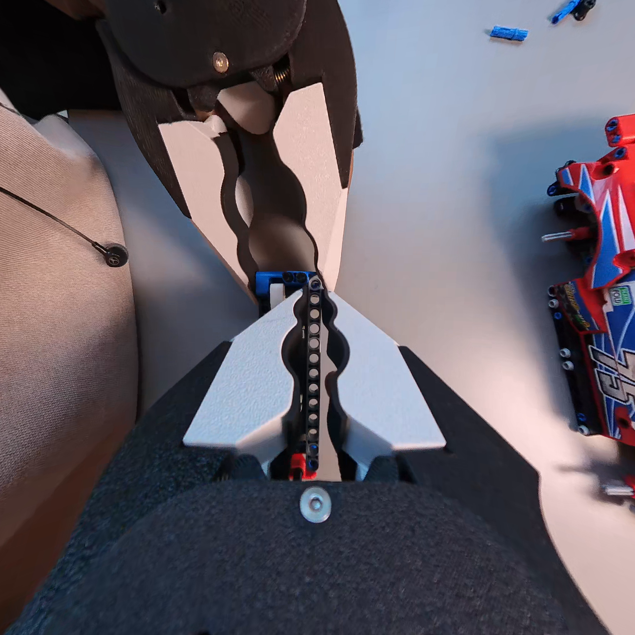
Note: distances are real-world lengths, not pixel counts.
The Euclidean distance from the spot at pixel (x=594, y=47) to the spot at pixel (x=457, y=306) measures twenty-two centimetres.
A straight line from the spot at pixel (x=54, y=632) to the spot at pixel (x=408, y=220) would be twenty-one centimetres long.
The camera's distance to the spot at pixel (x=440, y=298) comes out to eighteen centimetres.
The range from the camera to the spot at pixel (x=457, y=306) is eighteen centimetres.
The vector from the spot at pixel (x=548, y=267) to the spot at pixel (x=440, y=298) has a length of eight centimetres.
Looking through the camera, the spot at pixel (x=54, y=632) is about four centimetres away.
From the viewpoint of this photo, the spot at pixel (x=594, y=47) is nineteen centimetres away.
